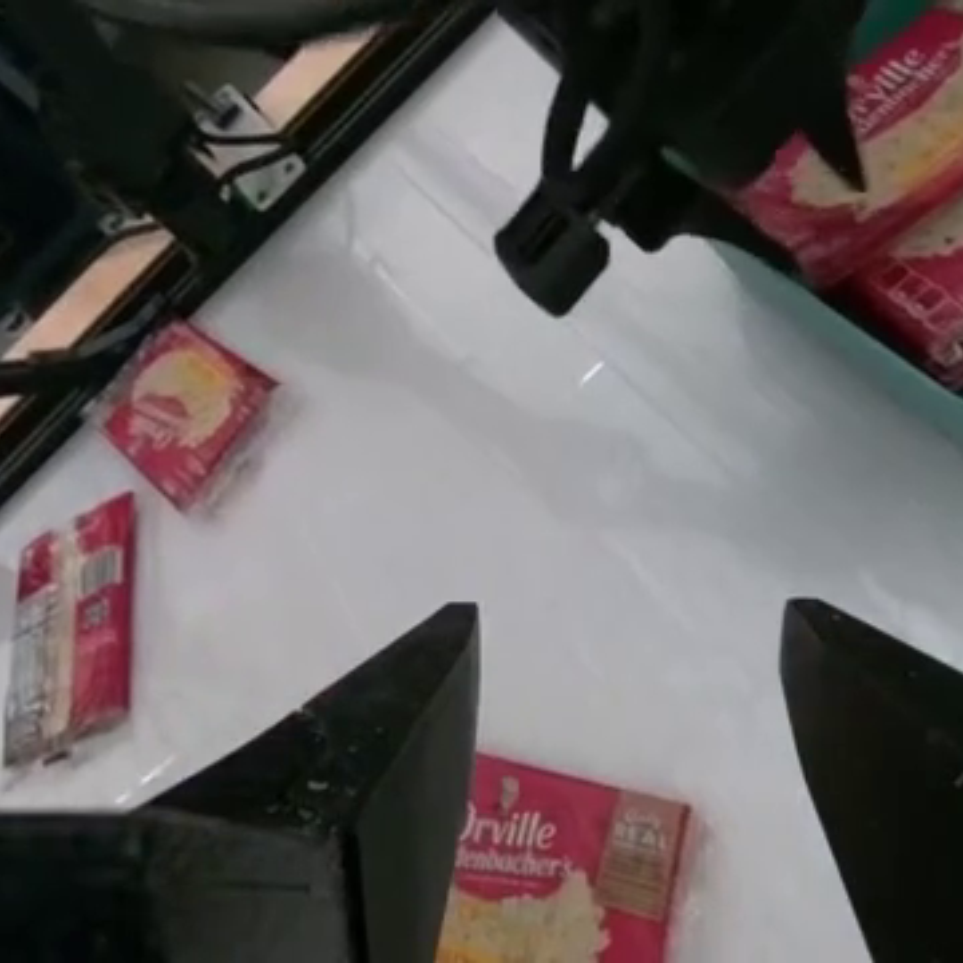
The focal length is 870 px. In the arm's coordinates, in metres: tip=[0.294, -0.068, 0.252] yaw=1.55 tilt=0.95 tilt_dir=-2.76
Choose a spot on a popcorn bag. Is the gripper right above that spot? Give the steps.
Popcorn bag: pixel (563, 854)
Where the gripper would land: (921, 834)
Gap right in the image ≈ -0.136 m
Gap up in the image ≈ -0.003 m
Image right, in the arm's axes = (cos(yaw), sin(yaw)) = (cos(1.55), sin(1.55)) = (0.021, 1.000)
Image up, in the arm's axes = (-sin(yaw), cos(yaw)) = (-1.000, 0.021)
Move = gap right · image right + gap up · image up = -0.136 · (0.021, 1.000) + (-0.003) · (-1.000, 0.021) = (0.000, -0.136) m
New position = tip + move = (0.294, -0.068) + (0.000, -0.136) = (0.294, -0.204) m
Distance to move = √(0.000² + (-0.136)²) = 0.136 m
Lined up (within 0.02 m)? 0.136 ≥ 0.02, so no
